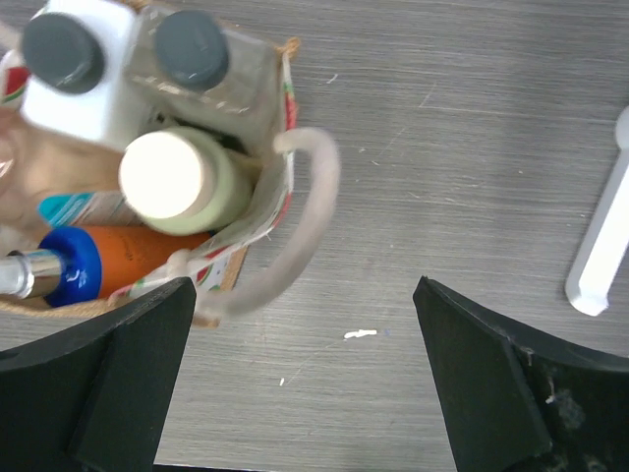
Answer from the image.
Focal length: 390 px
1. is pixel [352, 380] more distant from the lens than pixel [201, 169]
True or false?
True.
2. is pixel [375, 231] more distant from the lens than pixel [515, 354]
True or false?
True.
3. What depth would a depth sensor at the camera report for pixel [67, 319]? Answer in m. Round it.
0.37
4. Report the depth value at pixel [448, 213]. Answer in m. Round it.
0.38
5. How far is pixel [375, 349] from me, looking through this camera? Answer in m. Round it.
0.38
